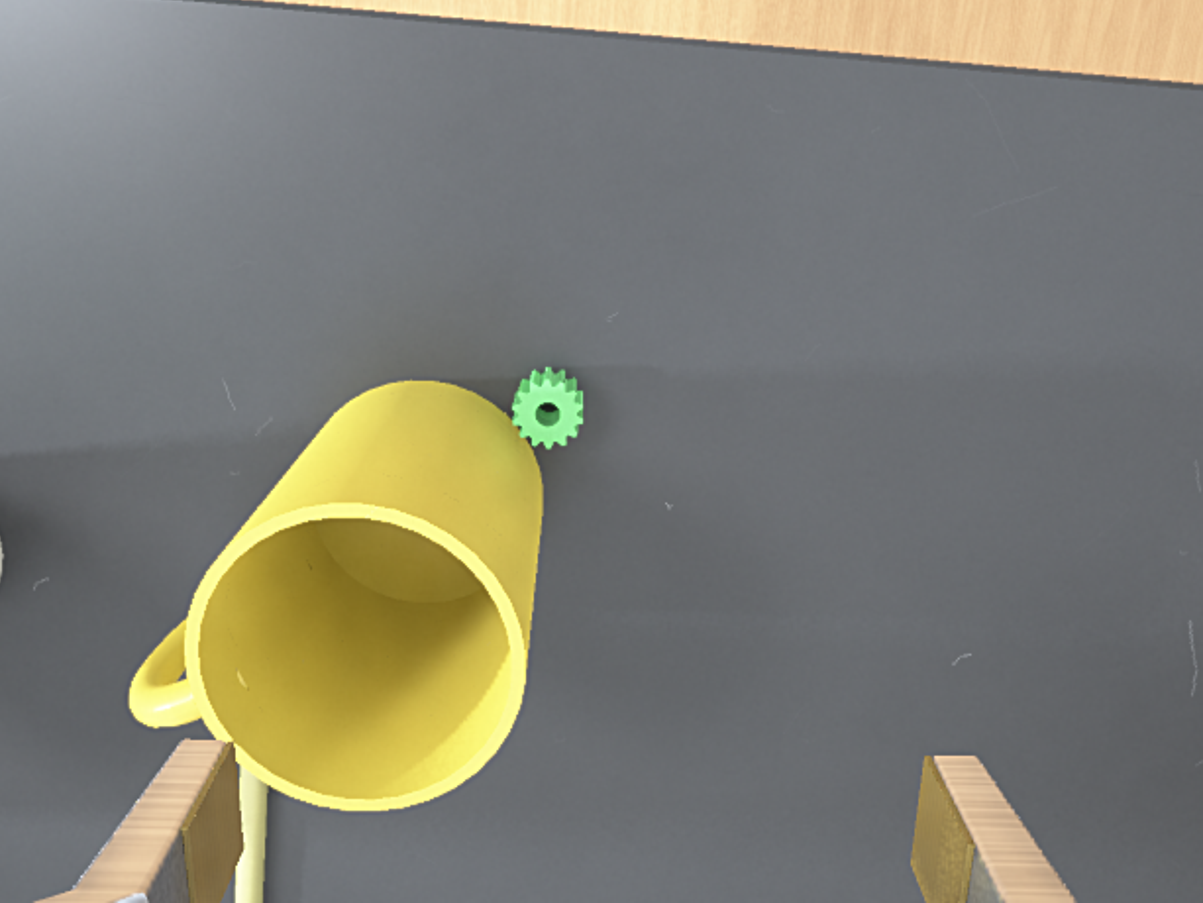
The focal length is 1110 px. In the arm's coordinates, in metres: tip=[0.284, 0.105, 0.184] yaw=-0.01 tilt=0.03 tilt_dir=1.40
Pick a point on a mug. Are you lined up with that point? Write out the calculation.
Mug: at (369, 607)
Going straight down, the gripper lands at: (581, 389)
Error right in the picture ≈ -0.064 m
Error up in the picture ≈ -0.067 m
Picture right, in the arm's axes = (cos(yaw), sin(yaw)) = (cos(-0.01), sin(-0.01)) = (1.000, -0.010)
Picture up, in the arm's axes = (-sin(yaw), cos(yaw)) = (0.010, 1.000)
Move = error right × picture right + error up × picture up = -0.064 × (1.000, -0.010) + (-0.067) × (0.010, 1.000) = (-0.065, -0.066) m
New position = tip + move = (0.284, 0.105) + (-0.065, -0.066) = (0.219, 0.039) m
Length of the move = √((-0.065)² + (-0.066)²) = 0.093 m
Lined up (within 0.02 m)? 0.093 ≥ 0.02, so no
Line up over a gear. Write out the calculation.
Gear: at (548, 421)
Going straight down, the gripper lands at: (581, 389)
Error right in the picture ≈ -0.010 m
Error up in the picture ≈ -0.008 m
Picture right, in the arm's axes = (cos(yaw), sin(yaw)) = (cos(-0.01), sin(-0.01)) = (1.000, -0.010)
Picture up, in the arm's axes = (-sin(yaw), cos(yaw)) = (0.010, 1.000)
Move = error right × picture right + error up × picture up = -0.010 × (1.000, -0.010) + (-0.008) × (0.010, 1.000) = (-0.010, -0.008) m
New position = tip + move = (0.284, 0.105) + (-0.010, -0.008) = (0.274, 0.097) m
Length of the move = √((-0.010)² + (-0.008)²) = 0.013 m
Lined up before the move (within 0.02 m)? 0.013 < 0.02, so yes
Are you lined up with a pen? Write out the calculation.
Pen: at (254, 839)
Going straight down, the gripper lands at: (581, 389)
Error right in the picture ≈ -0.108 m
Error up in the picture ≈ -0.155 m
Picture right, in the arm's axes = (cos(yaw), sin(yaw)) = (cos(-0.01), sin(-0.01)) = (1.000, -0.010)
Picture up, in the arm's axes = (-sin(yaw), cos(yaw)) = (0.010, 1.000)
Move = error right × picture right + error up × picture up = -0.108 × (1.000, -0.010) + (-0.155) × (0.010, 1.000) = (-0.110, -0.154) m
New position = tip + move = (0.284, 0.105) + (-0.110, -0.154) = (0.174, -0.049) m
Length of the move = √((-0.110)² + (-0.154)²) = 0.189 m
Lined up (within 0.02 m)? 0.189 ≥ 0.02, so no
